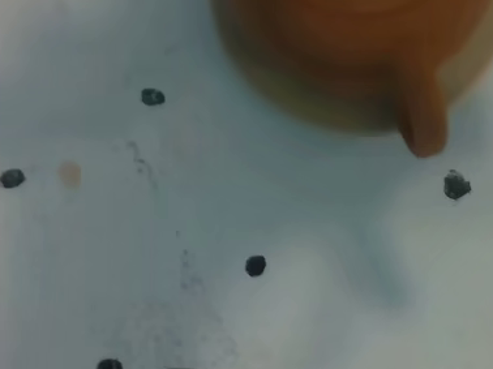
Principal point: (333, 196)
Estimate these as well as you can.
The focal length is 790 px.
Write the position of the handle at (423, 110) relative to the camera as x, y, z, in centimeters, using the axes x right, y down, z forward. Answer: (2.7, -2.5, 23.8)
